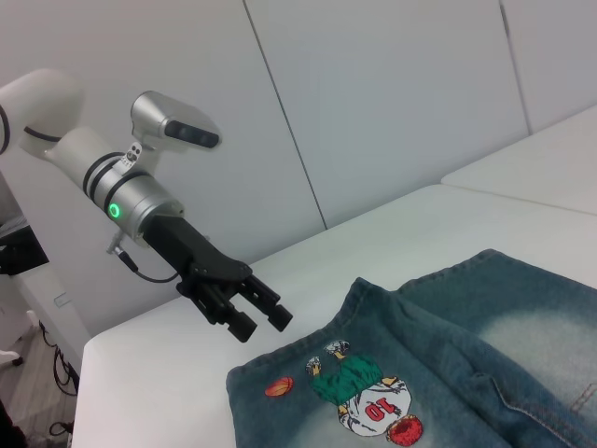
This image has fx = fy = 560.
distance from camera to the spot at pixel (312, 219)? I'd estimate 89.2 centimetres.
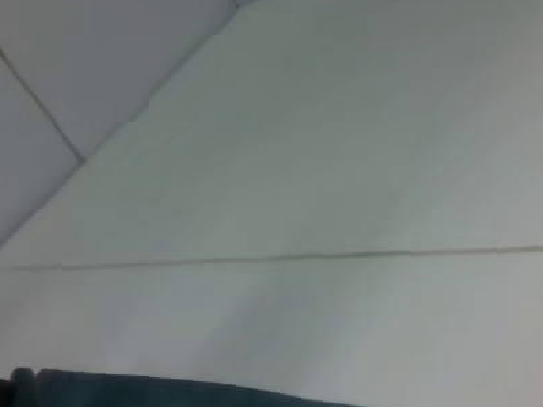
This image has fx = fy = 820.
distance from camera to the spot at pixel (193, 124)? I'd estimate 95.5 centimetres.
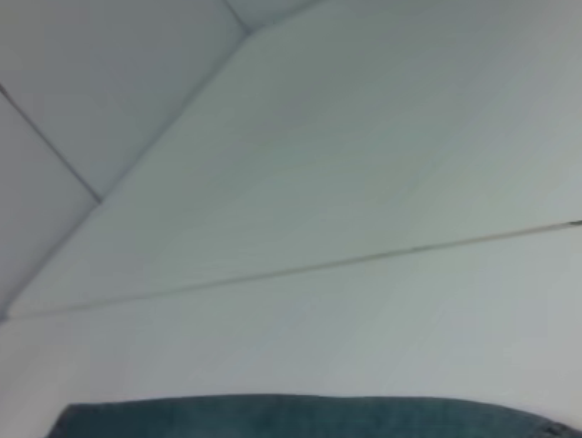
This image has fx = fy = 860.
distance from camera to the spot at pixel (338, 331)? I'd estimate 54.2 centimetres.
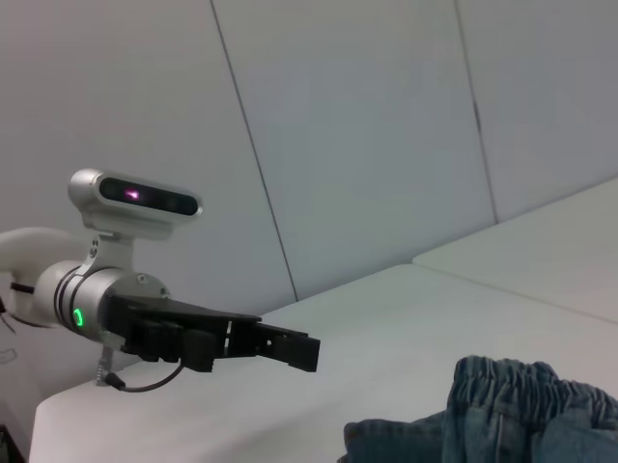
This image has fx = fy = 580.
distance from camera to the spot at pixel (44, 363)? I'd estimate 81.5 centimetres.
